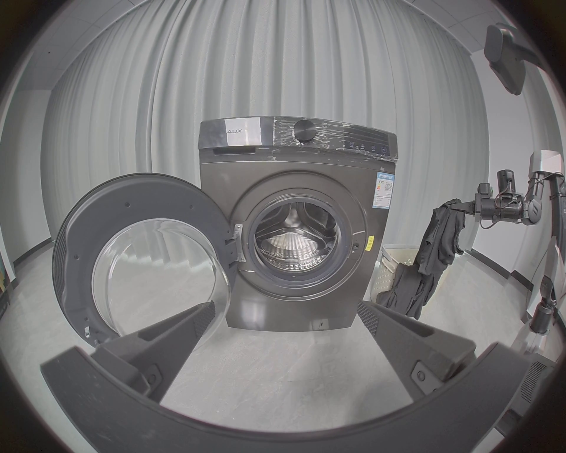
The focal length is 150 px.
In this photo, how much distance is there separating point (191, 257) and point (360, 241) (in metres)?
0.50

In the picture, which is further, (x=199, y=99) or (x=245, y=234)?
(x=199, y=99)

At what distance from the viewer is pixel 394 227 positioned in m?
1.05

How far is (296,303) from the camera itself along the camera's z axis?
1.838ft

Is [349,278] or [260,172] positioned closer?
[260,172]

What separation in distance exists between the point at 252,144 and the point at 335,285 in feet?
1.79

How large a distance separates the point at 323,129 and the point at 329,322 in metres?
0.75

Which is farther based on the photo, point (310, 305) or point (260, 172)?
point (310, 305)

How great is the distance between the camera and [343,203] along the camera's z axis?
1.440ft

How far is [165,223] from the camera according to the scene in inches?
10.19

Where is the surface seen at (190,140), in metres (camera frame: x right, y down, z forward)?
(-0.597, -0.562, 0.821)

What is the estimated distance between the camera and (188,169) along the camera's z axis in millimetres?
890

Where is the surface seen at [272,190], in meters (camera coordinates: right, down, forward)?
(-0.030, -0.102, 0.430)

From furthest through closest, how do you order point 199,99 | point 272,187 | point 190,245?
point 199,99
point 272,187
point 190,245

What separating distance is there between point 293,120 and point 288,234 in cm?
53.9

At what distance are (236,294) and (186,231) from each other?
35.7 cm

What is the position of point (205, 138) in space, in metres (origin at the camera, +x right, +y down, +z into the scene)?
(-0.213, -0.244, 0.360)

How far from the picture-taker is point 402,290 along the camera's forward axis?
21.04 inches

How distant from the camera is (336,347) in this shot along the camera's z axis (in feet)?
1.81

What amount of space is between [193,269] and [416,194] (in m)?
1.49

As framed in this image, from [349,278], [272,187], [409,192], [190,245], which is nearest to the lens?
[190,245]

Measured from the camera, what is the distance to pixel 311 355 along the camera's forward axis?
526 mm

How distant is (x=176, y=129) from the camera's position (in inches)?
29.79
